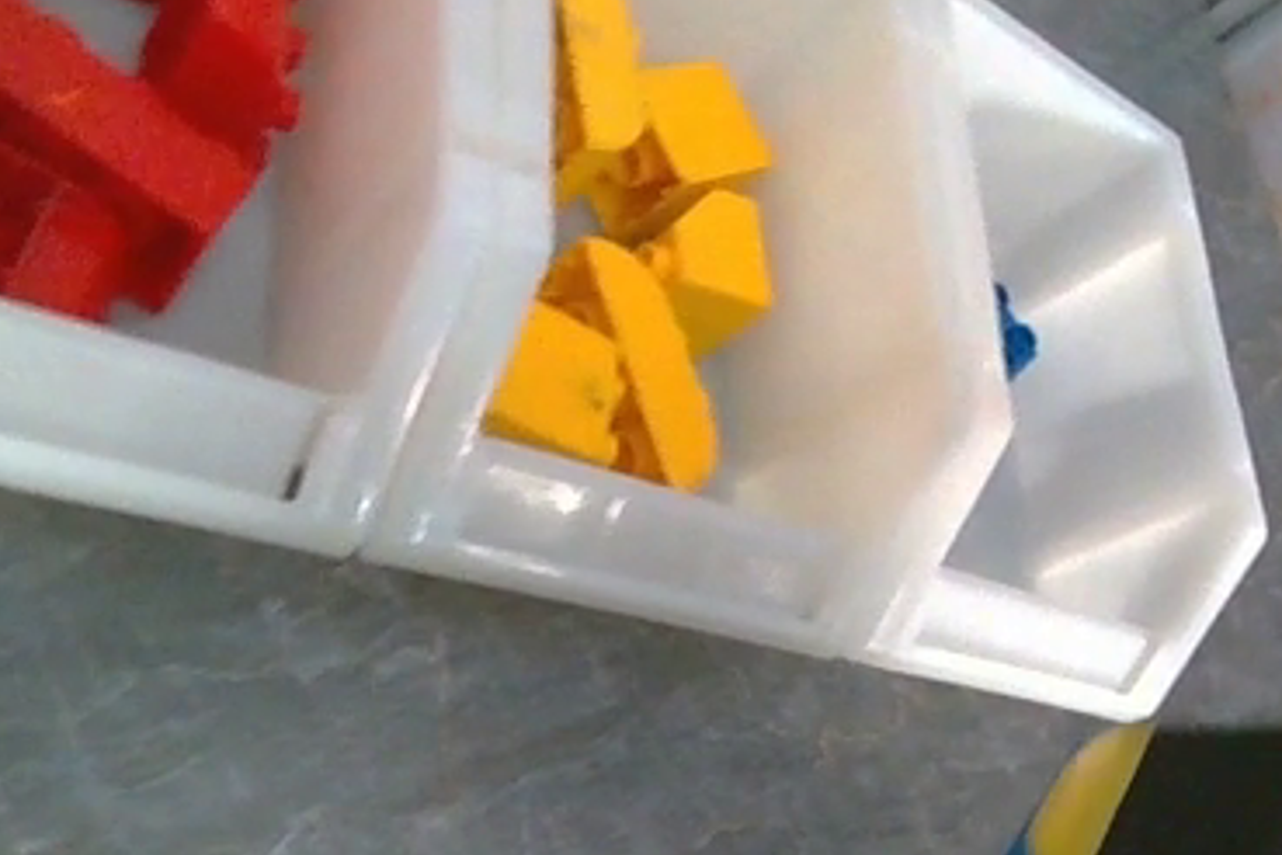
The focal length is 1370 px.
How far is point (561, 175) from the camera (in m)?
0.307
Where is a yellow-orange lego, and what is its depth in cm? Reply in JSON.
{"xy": [707, 262], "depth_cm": 33.1}
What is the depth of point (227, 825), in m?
0.248
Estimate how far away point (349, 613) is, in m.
0.277
